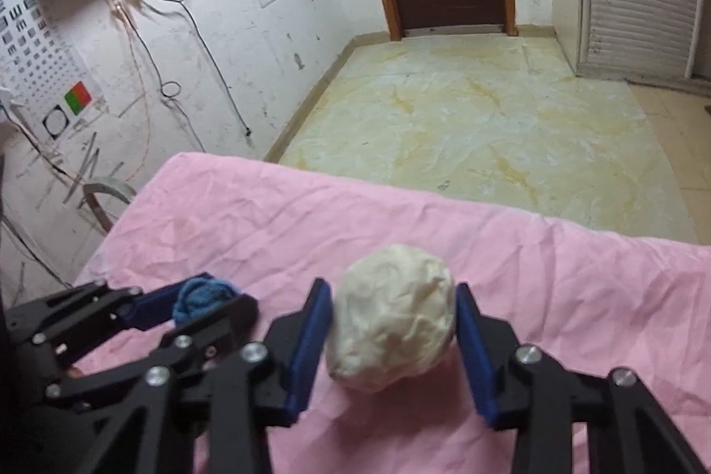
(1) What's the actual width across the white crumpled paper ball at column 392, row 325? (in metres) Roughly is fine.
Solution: Probably around 0.04 m.
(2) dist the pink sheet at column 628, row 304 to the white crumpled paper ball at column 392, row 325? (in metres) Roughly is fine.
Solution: roughly 0.10 m
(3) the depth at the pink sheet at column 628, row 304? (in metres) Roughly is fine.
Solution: Looks like 0.11 m.
